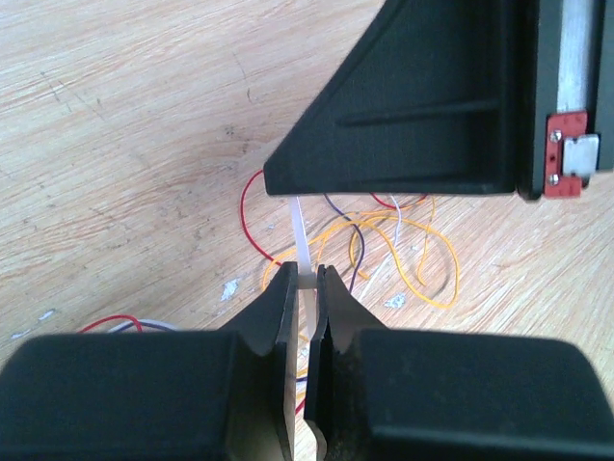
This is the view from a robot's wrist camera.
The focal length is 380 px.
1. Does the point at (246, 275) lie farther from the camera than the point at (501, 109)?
yes
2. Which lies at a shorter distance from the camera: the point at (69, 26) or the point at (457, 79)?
the point at (457, 79)
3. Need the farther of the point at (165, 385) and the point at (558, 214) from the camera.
the point at (558, 214)
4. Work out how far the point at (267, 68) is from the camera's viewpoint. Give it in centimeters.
34.2 cm
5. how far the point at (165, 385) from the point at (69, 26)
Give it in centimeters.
38.8 cm
